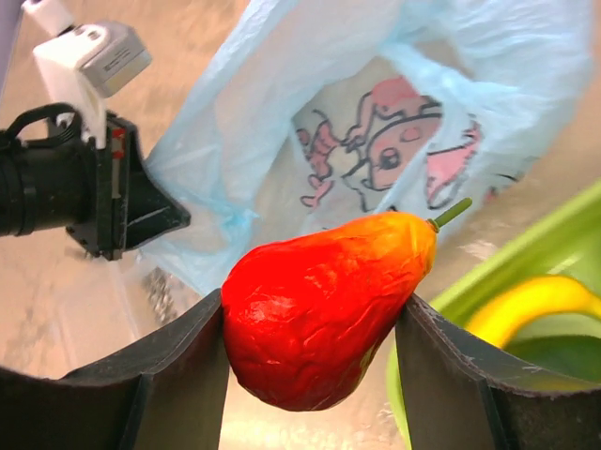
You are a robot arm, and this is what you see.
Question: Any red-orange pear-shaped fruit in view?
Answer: Yes.

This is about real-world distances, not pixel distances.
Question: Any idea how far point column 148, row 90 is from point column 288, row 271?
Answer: Around 53.6 cm.

